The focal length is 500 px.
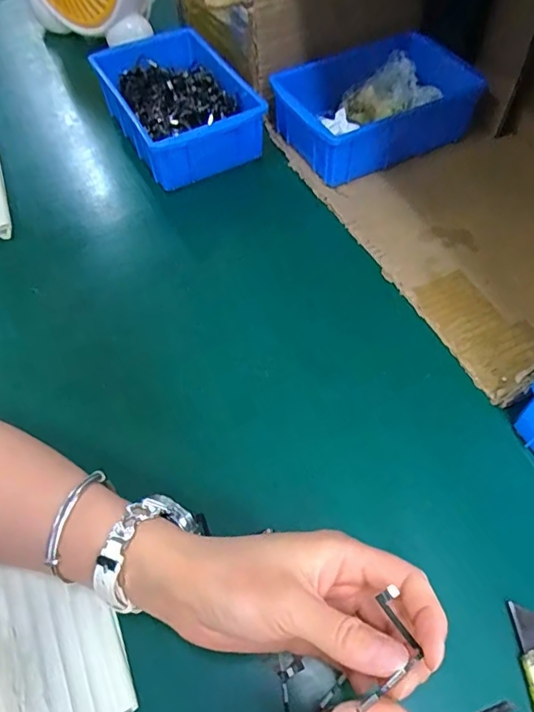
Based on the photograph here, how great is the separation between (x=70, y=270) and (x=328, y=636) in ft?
1.351

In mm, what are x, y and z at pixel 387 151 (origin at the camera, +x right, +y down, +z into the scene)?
(126, -214, 526)

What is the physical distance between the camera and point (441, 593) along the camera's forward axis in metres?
0.371

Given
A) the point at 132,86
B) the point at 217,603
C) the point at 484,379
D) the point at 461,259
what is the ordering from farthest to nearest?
1. the point at 132,86
2. the point at 461,259
3. the point at 484,379
4. the point at 217,603

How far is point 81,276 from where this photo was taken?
0.496 metres

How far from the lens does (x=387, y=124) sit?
492 mm

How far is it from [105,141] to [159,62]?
0.389ft

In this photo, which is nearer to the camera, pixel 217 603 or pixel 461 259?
pixel 217 603

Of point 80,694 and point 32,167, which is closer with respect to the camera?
point 80,694

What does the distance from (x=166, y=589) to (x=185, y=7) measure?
682 mm

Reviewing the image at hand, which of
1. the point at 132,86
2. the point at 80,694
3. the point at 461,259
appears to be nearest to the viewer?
the point at 80,694

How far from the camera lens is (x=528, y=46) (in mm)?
490

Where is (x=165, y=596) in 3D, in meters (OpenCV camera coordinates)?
(-0.052, 0.124, 0.258)

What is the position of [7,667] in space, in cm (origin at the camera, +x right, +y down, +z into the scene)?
(-15.6, 18.7, 30.3)

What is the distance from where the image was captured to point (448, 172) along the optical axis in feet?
1.798

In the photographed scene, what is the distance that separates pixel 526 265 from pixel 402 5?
14.14 inches

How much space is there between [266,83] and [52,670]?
56.5cm

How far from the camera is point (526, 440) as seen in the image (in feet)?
1.221

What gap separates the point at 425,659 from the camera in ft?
0.705

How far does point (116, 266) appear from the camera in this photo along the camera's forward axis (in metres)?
0.499

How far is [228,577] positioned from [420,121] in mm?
470

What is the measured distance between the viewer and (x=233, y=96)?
0.564 m

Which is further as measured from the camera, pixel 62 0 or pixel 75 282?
pixel 62 0
